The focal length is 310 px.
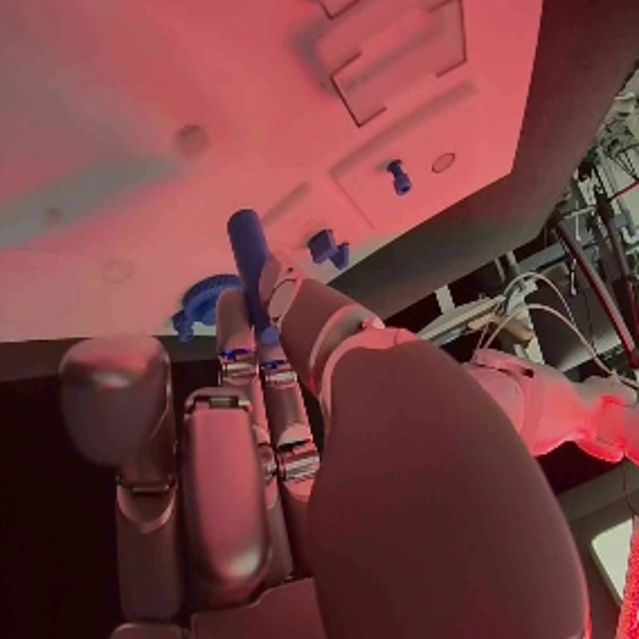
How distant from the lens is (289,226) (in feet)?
0.800

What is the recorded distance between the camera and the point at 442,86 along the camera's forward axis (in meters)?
0.168

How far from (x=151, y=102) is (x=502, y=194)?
0.392 metres

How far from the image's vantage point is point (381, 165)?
21.5cm

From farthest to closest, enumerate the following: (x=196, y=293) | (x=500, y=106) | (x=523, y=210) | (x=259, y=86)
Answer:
(x=523, y=210) > (x=196, y=293) > (x=500, y=106) > (x=259, y=86)

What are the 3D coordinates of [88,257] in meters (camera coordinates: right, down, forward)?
(-0.147, -0.038, 0.165)

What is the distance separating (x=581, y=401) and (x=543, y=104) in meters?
0.353

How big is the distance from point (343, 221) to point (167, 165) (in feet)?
0.520

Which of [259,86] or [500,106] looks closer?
[259,86]

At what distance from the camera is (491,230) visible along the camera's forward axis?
18.03 inches

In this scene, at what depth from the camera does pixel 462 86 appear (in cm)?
17.1

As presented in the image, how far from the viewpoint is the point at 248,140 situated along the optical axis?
16.1 centimetres

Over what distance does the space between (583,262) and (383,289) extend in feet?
1.569

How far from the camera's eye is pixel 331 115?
170mm

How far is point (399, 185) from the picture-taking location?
0.696ft

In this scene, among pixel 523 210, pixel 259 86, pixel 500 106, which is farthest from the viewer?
pixel 523 210

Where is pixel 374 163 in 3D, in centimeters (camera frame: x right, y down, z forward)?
(3.8, -9.2, 21.1)

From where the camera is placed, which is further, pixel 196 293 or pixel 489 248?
pixel 489 248

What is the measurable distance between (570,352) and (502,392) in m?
1.318

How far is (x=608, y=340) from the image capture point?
40.57 inches

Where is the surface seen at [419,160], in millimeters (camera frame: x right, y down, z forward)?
(77, -104, 225)

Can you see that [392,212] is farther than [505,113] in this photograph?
Yes

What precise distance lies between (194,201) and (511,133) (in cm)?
27.1
